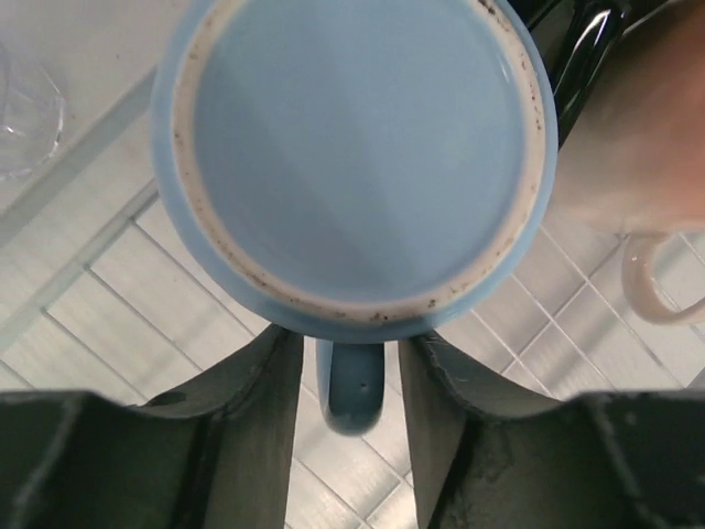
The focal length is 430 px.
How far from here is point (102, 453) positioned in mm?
37

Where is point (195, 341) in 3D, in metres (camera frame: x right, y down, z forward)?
(-0.084, 0.040, 0.224)

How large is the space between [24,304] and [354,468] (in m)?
0.192

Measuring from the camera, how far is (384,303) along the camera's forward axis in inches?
3.92

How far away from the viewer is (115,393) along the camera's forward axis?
0.221 metres

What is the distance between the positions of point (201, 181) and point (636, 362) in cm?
27.3

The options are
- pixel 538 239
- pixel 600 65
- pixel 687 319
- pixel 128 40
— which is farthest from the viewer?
pixel 538 239

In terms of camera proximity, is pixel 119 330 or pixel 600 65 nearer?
pixel 600 65

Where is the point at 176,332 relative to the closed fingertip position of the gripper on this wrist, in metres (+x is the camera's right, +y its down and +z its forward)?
(-0.091, 0.016, 0.073)

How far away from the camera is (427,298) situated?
101mm

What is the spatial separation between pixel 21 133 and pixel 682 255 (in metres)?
0.370

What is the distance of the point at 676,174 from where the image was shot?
5.30 inches

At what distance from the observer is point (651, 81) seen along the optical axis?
13.5 centimetres

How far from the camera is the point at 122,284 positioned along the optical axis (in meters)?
0.218

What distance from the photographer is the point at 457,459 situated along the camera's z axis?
64mm

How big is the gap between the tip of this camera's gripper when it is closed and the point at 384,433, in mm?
119

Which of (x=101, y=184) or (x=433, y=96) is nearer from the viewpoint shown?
(x=433, y=96)

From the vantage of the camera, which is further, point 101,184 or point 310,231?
point 101,184

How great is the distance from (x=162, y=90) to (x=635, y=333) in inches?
10.96

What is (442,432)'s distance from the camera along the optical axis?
74 mm

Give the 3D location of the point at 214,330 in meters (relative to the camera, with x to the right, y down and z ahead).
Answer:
(-0.074, 0.034, 0.225)

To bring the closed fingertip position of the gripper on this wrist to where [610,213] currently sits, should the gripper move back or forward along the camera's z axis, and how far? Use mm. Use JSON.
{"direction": "forward", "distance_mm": 29}

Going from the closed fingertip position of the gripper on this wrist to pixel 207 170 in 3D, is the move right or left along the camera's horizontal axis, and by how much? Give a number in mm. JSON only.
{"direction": "left", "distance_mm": 31}

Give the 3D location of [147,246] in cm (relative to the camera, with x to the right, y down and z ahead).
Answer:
(-10.7, -1.0, 21.9)

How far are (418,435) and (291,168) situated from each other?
0.069m

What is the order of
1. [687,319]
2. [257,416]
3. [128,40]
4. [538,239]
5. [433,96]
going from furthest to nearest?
[538,239] → [128,40] → [687,319] → [433,96] → [257,416]

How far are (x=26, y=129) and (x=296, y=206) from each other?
0.632ft
